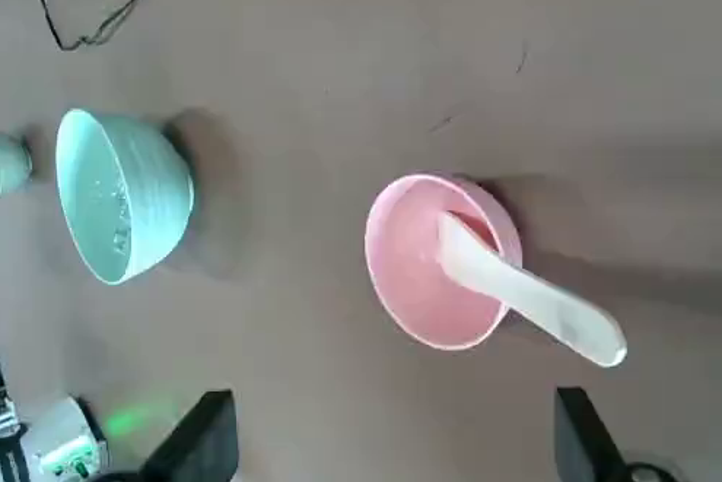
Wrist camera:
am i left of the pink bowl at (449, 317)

yes

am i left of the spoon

yes

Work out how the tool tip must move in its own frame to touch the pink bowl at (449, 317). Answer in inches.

right: 0.8 in, down: 2.4 in and forward: 9.4 in

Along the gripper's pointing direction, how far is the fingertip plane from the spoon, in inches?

4.0 in

